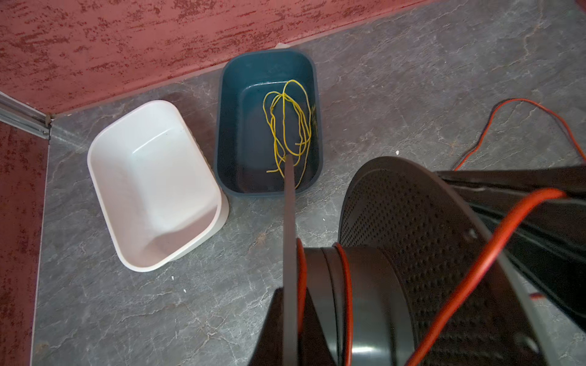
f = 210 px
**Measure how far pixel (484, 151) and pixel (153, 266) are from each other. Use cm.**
54.3 cm

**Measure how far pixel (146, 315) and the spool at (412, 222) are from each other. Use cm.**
40.7 cm

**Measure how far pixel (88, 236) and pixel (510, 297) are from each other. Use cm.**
52.9 cm

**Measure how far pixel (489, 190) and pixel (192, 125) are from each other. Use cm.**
44.3 cm

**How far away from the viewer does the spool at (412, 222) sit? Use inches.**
4.1 in

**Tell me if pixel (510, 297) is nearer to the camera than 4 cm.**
nope

